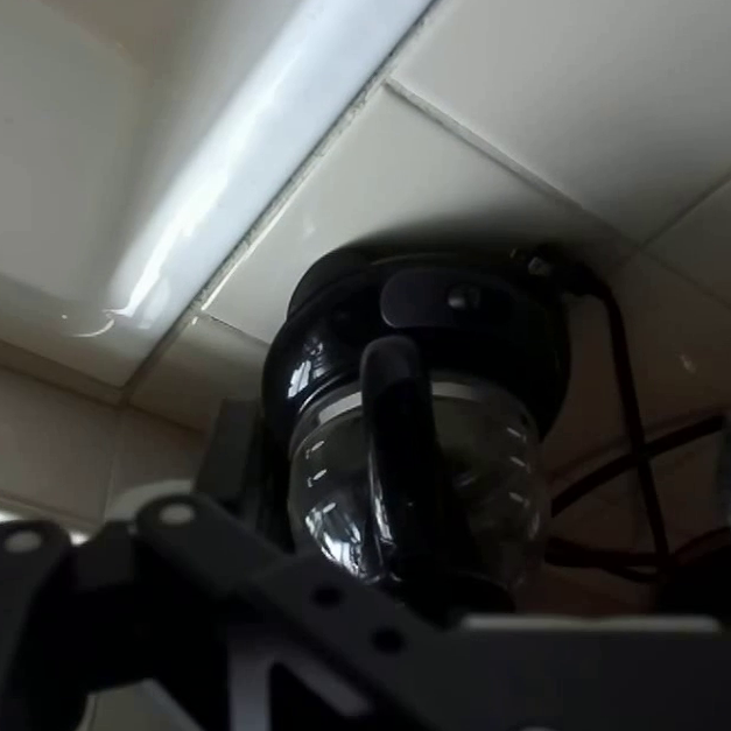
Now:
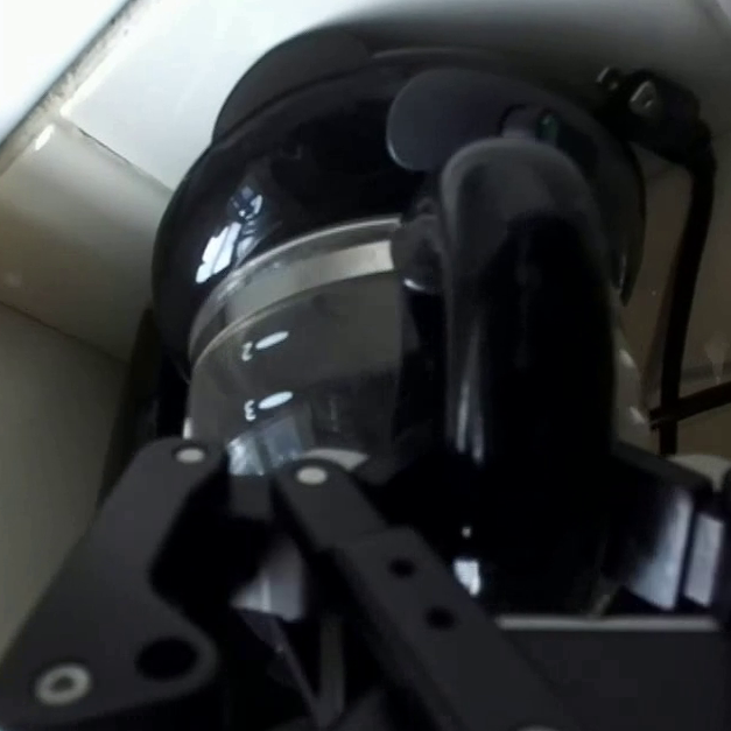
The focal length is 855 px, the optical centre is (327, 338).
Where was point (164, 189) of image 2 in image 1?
[266, 344]
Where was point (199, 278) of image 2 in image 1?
[290, 394]
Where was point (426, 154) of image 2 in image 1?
[404, 319]
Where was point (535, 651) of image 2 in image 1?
on the gripper
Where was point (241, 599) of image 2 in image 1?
on the gripper
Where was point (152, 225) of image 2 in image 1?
[260, 367]
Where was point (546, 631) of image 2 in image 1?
on the gripper
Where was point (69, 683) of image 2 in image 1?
on the gripper
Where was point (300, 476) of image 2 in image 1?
on the gripper
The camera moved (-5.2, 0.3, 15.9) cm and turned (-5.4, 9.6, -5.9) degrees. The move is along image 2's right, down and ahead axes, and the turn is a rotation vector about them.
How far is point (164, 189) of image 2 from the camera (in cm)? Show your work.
In image 1: (266, 344)
Lens distortion: small
With the camera's turn undone = (266, 344) rotated by (5.4, -9.6, 5.9) degrees = (122, 248)
Parallax in y = 248 - 189 = 59 px
Pixels from centre = 248 - 338 = -90 px
Depth = (focal length · move down - pixels from centre · move ahead) / parallax = (855 · 0.3 - (-90) · 15.9) / 59 = (256.5 - (-1431)) / 59 = 1687.5 / 59 = 28.6 cm
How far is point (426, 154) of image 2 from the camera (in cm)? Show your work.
In image 1: (404, 319)
Lens distortion: small
With the camera's turn undone = (404, 319) rotated by (5.4, -9.6, 5.9) degrees = (266, 239)
Parallax in x = 266 - 426 = -160 px
Pixels from centre = 266 - 327 = -61 px
Depth = (focal length · move right - pixels from centre · move ahead) / parallax = (855 · (-5.2) - (-61) · 15.9) / (-160) = (-4446 - (-969.9)) / (-160) = -3476.1 / (-160) = 21.7 cm
